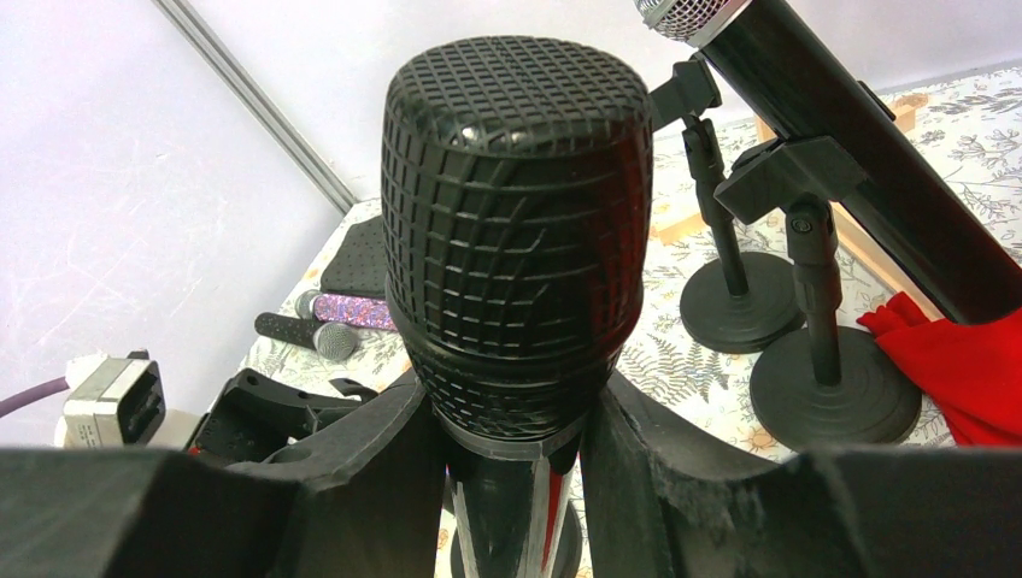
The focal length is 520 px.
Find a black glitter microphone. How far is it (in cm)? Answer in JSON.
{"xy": [520, 131], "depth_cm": 6.3}
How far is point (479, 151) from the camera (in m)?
0.06
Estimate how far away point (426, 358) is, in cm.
8.8
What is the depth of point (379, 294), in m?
0.73
